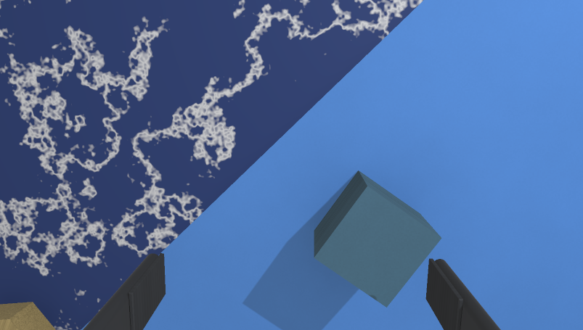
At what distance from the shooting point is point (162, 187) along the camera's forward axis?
203 mm

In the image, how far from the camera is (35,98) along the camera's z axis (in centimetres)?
20.0

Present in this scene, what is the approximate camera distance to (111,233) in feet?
0.68

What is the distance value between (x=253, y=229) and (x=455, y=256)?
9.4 cm

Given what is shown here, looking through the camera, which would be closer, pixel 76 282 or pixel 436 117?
pixel 436 117

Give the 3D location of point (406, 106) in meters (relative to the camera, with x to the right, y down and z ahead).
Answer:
(0.051, -0.026, 0.190)

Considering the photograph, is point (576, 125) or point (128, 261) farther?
point (128, 261)

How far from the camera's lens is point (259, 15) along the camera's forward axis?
7.42 inches

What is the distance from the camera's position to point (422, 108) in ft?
0.62

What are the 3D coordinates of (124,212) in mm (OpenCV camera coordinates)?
(-78, 22, 206)

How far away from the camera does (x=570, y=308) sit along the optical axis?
20.1 centimetres

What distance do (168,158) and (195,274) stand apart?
5.7cm

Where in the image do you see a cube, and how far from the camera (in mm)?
(373,239), 165 mm

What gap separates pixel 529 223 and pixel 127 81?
0.19 meters

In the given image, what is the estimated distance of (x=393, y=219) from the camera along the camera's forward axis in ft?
0.54

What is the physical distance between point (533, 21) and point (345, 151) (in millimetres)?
96

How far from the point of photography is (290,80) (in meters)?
0.19
